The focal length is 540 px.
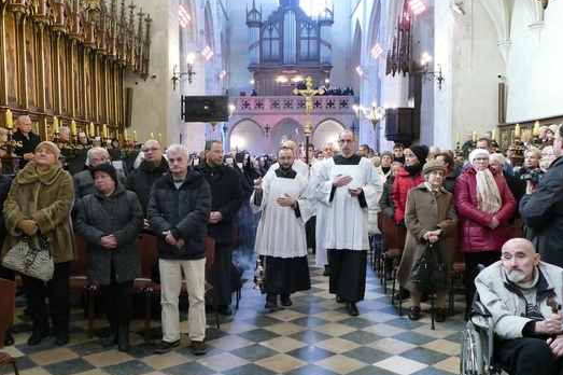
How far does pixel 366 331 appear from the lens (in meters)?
5.18

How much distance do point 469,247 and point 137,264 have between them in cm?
313

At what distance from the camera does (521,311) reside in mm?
3107

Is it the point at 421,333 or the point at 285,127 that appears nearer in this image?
the point at 421,333

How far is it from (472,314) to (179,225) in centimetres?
233

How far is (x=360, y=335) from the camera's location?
16.5ft

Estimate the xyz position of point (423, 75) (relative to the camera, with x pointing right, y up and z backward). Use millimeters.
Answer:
(4417, 3462, -17248)

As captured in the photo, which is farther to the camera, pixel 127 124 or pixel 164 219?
pixel 127 124

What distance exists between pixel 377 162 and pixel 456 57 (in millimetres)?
4474

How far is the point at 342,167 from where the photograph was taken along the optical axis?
20.2ft

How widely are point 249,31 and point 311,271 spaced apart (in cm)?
2929

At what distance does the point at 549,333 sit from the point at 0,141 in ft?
19.8

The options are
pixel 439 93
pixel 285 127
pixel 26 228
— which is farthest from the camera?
pixel 285 127

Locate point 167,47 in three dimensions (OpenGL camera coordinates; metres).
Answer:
(-3.18, 3.87, -15.16)

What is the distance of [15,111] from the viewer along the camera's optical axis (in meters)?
9.60

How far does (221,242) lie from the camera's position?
216 inches

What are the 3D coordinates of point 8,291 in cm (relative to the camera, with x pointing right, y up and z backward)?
(-163, -62, -318)

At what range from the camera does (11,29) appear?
9.57 meters

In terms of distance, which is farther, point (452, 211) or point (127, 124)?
point (127, 124)

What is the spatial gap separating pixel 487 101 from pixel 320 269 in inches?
278

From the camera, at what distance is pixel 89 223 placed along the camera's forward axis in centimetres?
467

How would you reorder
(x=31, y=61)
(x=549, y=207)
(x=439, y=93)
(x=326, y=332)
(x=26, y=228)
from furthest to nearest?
(x=439, y=93)
(x=31, y=61)
(x=326, y=332)
(x=26, y=228)
(x=549, y=207)

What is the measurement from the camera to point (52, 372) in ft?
13.3
